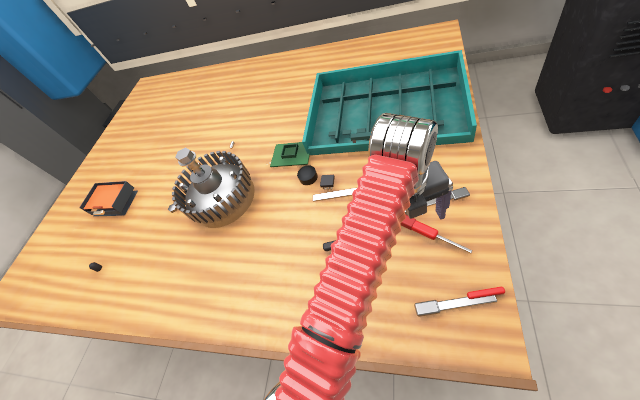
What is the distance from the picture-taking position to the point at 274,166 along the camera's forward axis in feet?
4.08

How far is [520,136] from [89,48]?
2919mm

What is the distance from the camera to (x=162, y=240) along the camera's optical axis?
1.19 m

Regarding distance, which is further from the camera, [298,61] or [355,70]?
[298,61]

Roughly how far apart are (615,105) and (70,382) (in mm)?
3356

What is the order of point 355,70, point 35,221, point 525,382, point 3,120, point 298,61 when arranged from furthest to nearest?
1. point 35,221
2. point 3,120
3. point 298,61
4. point 355,70
5. point 525,382

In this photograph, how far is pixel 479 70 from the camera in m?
2.33

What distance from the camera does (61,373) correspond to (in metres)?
1.84

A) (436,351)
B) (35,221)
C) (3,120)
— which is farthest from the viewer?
(35,221)

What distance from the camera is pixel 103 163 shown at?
158.9 cm

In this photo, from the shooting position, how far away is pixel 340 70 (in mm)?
1364

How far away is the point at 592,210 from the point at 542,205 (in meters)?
0.21

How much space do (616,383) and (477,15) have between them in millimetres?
2179

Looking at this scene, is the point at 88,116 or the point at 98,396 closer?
the point at 98,396

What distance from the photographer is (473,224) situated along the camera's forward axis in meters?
0.91

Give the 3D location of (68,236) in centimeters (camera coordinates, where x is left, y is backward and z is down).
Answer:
(108.6, -134.8, 15.8)

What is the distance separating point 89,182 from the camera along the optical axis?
152.9 cm

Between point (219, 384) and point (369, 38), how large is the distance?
1.91 metres

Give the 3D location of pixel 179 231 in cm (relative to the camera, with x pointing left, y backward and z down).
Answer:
(53.8, -119.6, 12.1)

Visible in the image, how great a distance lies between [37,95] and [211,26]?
1280 millimetres

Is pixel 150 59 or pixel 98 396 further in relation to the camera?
pixel 150 59

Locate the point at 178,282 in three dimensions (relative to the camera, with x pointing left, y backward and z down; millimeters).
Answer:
(484, -1068, 282)

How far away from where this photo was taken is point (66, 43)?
202.4 cm
